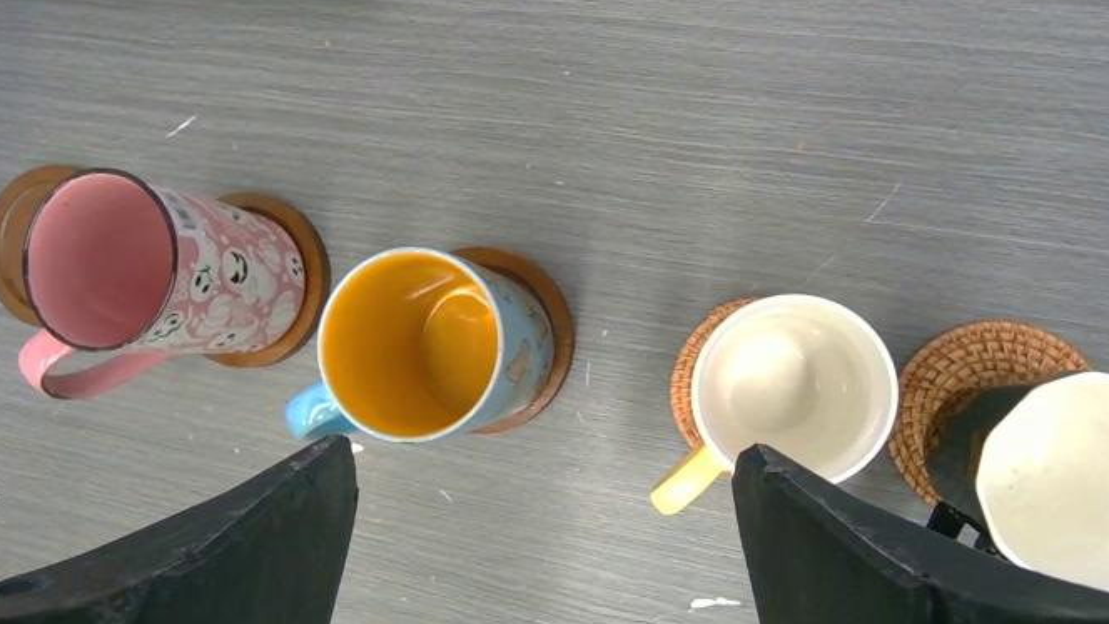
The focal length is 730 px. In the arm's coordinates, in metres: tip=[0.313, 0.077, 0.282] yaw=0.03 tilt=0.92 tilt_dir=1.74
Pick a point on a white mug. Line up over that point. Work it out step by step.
White mug: pixel (1104, 483)
Going straight down, the gripper lands at: (638, 414)
Error right in the image ≈ 0.194 m
Error up in the image ≈ -0.025 m
Image right, in the arm's axes = (cos(yaw), sin(yaw)) = (cos(0.03), sin(0.03)) = (1.000, 0.030)
Image up, in the arm's axes = (-sin(yaw), cos(yaw)) = (-0.030, 1.000)
Move = error right × image right + error up × image up = 0.194 × (1.000, 0.030) + (-0.025) × (-0.030, 1.000) = (0.195, -0.019) m
Goal = tip + move = (0.313, 0.077) + (0.195, -0.019) = (0.508, 0.058) m
Distance to move = √(0.195² + (-0.019)²) = 0.196 m
Lined up to begin with (within 0.02 m)? 0.196 ≥ 0.02, so no
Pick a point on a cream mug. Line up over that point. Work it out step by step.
Cream mug: pixel (794, 391)
Going straight down, the gripper lands at: (638, 414)
Error right in the image ≈ 0.076 m
Error up in the image ≈ 0.013 m
Image right, in the arm's axes = (cos(yaw), sin(yaw)) = (cos(0.03), sin(0.03)) = (1.000, 0.030)
Image up, in the arm's axes = (-sin(yaw), cos(yaw)) = (-0.030, 1.000)
Move = error right × image right + error up × image up = 0.076 × (1.000, 0.030) + 0.013 × (-0.030, 1.000) = (0.076, 0.015) m
Goal = tip + move = (0.313, 0.077) + (0.076, 0.015) = (0.389, 0.092) m
Distance to move = √(0.076² + 0.015²) = 0.077 m
Lined up to begin with (within 0.02 m)? 0.077 ≥ 0.02, so no
